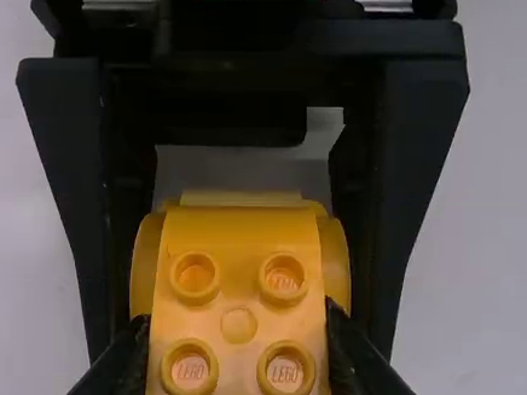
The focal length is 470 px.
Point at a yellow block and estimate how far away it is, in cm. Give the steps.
Location: (232, 278)
Edges: (151, 323), (324, 323)
Span in the image = 324 - 151 = 173 px
Actual span ≈ 3.2 cm
Distance = focal length · actual span / span in the image = 470 · 3.2 / 173 = 8.7 cm
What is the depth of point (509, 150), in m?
0.172
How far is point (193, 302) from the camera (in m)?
0.087
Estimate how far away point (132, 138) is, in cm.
13.0
